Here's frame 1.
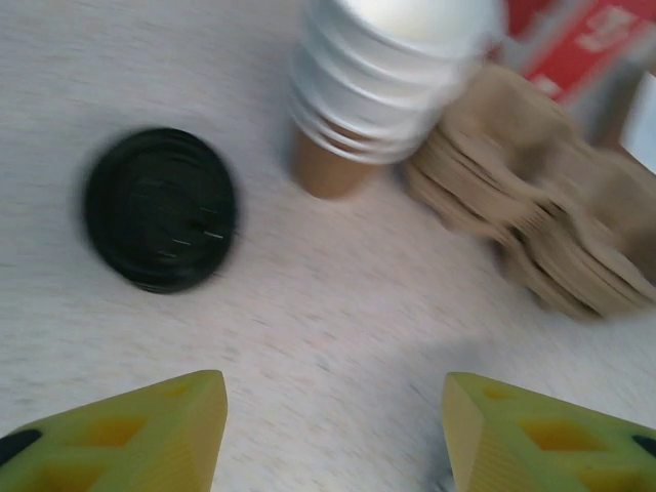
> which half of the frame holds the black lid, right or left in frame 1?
left
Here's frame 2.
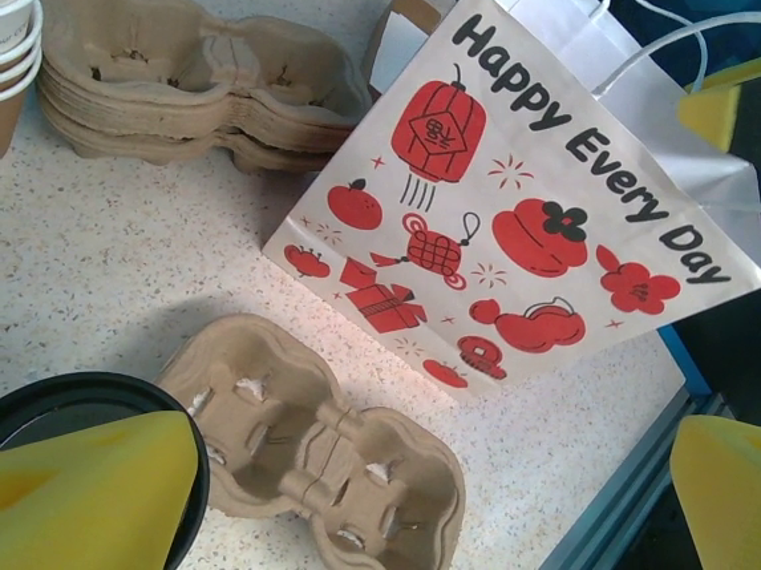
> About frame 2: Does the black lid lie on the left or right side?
left
